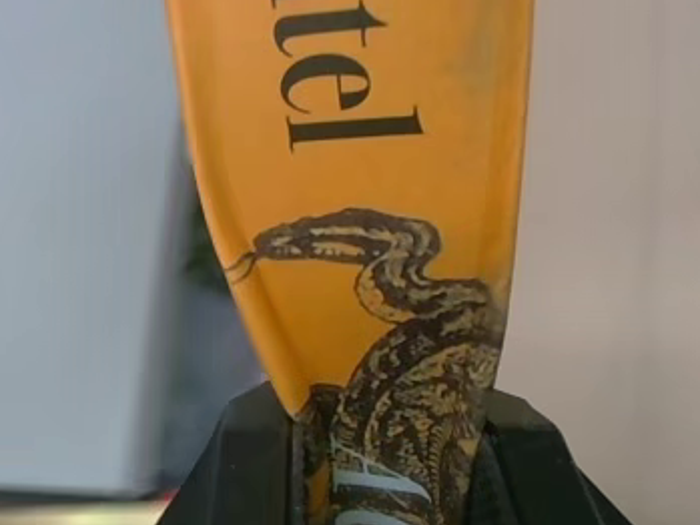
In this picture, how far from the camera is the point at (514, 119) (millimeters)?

The z-distance from the camera to the point at (514, 119) is 81 mm.

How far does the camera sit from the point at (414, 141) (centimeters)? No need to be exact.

Seen from the camera, the point at (414, 141) lies at a depth of 8 cm.

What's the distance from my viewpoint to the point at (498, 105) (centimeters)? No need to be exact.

The point at (498, 105) has a depth from the camera of 8 cm.

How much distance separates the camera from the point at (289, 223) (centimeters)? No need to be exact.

Looking through the camera, the point at (289, 223) is about 8 cm away.

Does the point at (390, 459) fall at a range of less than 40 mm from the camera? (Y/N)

N

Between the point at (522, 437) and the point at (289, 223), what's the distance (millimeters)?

The segment joining the point at (522, 437) and the point at (289, 223) has a length of 31 mm.

